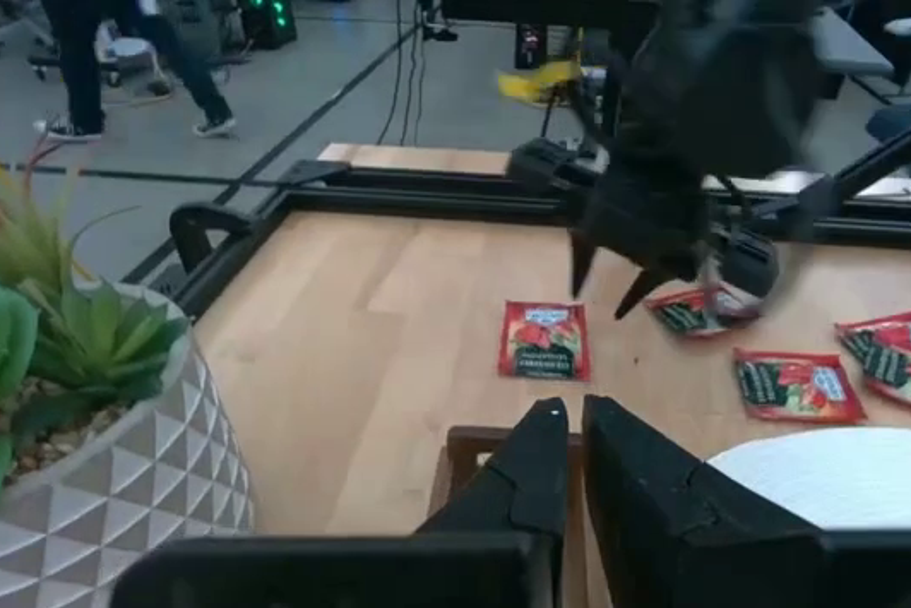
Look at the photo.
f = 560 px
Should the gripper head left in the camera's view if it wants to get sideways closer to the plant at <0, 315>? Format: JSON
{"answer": "yes"}
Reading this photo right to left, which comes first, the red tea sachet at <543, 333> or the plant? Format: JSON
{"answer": "the red tea sachet"}
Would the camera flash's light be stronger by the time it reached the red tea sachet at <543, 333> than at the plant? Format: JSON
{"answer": "no"}
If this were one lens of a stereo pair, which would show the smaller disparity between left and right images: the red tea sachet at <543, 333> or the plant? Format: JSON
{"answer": "the red tea sachet"}
